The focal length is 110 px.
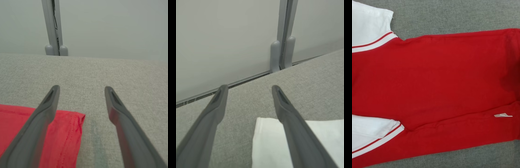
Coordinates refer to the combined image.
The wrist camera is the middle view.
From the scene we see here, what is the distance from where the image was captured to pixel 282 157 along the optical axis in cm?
11.9

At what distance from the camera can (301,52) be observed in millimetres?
529

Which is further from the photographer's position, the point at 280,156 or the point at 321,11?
the point at 321,11

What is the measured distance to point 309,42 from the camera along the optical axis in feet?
1.638

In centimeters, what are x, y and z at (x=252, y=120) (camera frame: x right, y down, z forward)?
(-1.0, 4.7, 14.9)

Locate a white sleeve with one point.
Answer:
(337, 140)

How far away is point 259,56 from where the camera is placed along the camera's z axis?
46.2cm

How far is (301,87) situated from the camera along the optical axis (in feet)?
0.587

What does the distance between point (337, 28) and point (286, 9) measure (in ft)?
0.907

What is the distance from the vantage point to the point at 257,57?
0.460 m

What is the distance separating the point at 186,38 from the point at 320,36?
50.7 centimetres

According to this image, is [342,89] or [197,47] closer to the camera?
[342,89]

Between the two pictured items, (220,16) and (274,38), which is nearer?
(220,16)

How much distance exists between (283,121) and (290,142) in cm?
1.4

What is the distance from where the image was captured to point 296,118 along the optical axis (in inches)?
2.83

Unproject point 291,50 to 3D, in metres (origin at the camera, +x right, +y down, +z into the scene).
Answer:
(0.132, -0.143, 0.489)

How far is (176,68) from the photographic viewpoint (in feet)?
1.243

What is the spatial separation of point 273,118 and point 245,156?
53 mm
